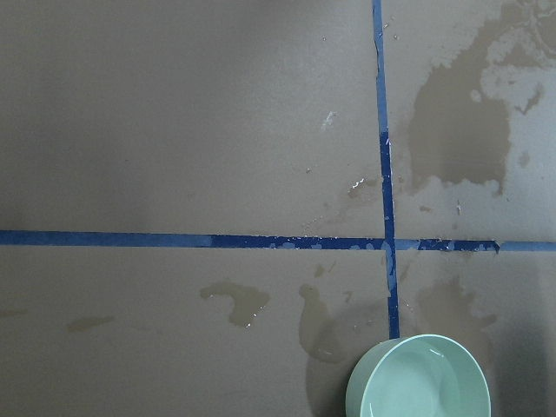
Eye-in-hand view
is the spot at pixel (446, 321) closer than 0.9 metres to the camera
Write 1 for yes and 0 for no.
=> 1
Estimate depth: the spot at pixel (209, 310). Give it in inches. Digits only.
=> 11.9
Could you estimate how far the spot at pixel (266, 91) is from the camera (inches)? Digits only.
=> 13.4
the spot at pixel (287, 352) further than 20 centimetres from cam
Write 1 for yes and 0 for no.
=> 1
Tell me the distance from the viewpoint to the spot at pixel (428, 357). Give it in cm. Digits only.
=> 34.0
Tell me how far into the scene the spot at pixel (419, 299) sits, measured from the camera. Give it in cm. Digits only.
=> 36.5
